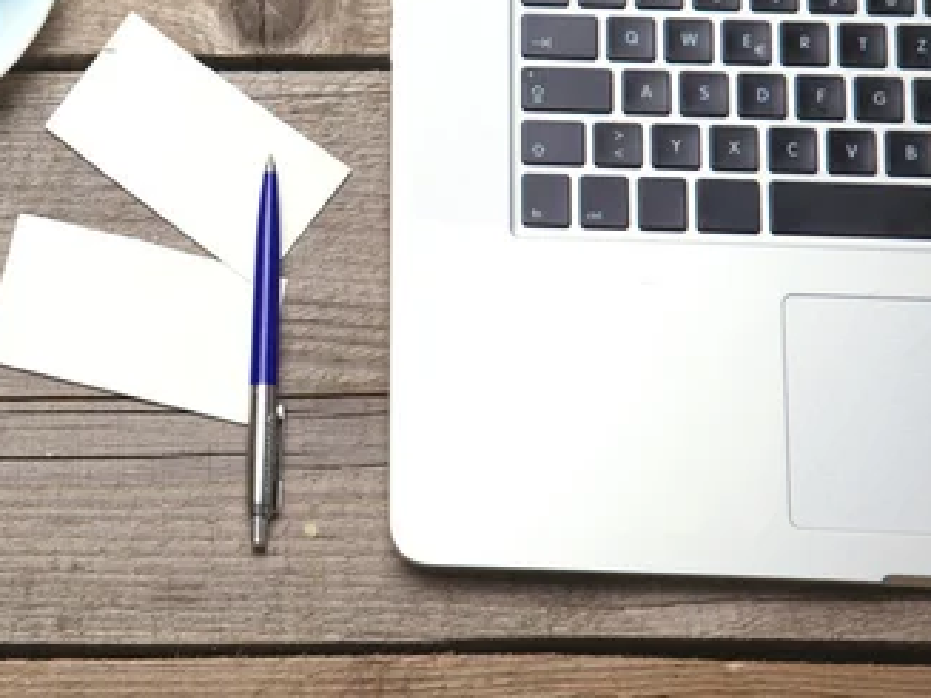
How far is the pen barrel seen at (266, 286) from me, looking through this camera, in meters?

Roughly 0.87 m

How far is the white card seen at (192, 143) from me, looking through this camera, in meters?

Roughly 0.89 m

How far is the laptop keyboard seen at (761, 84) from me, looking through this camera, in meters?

Roughly 0.86 m

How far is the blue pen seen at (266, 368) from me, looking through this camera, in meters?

Roughly 0.87 m

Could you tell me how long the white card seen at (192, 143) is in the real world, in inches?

Roughly 4 in

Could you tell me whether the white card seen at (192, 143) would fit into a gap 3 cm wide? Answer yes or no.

No

